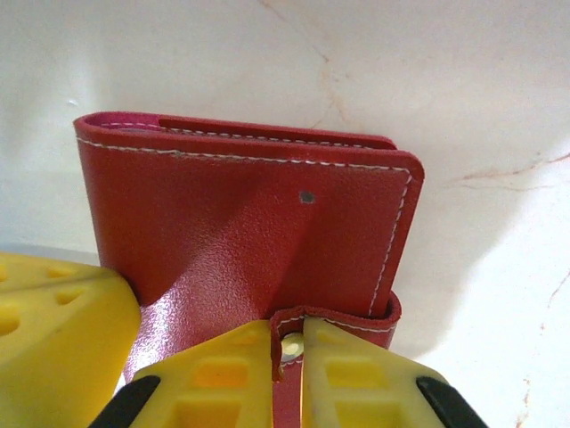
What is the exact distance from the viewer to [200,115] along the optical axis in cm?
8.4

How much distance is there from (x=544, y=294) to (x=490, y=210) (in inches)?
1.38

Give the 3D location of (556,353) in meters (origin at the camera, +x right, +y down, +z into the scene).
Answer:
(0.088, 0.045, 0.112)

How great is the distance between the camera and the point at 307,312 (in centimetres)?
8.7

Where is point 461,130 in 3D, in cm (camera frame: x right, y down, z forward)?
(4.2, -2.0, 8.2)

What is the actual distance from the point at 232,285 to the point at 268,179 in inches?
1.15

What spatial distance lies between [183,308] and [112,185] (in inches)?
1.38

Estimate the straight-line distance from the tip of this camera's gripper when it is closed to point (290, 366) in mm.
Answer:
7

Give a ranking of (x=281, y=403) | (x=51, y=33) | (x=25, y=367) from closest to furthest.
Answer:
(x=25, y=367)
(x=51, y=33)
(x=281, y=403)

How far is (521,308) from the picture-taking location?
0.342 ft

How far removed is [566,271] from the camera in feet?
0.32

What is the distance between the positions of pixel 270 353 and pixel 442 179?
0.193 feet

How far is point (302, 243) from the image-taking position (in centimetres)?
7.9

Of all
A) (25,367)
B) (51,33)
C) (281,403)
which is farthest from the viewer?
(281,403)

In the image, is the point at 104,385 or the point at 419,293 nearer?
the point at 104,385

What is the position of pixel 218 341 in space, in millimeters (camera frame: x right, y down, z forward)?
(-14, 28, 78)

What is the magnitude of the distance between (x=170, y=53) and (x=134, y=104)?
0.02 m

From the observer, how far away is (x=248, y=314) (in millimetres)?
89

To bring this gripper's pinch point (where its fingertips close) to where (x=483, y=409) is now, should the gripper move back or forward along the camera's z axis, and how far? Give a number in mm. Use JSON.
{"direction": "forward", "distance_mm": 32}

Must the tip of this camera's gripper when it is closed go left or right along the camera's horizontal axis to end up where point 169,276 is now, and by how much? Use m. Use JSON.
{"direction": "left", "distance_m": 0.029}

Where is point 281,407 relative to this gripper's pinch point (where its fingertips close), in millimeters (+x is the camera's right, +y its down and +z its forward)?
(-2, 23, 7)

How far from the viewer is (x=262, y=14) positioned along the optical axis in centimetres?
7.4

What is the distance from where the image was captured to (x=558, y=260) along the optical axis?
3.79 inches

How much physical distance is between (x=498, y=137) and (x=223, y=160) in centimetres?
6.4

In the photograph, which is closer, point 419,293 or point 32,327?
point 32,327

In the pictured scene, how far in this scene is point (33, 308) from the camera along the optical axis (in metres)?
0.07

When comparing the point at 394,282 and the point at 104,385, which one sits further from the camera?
the point at 394,282
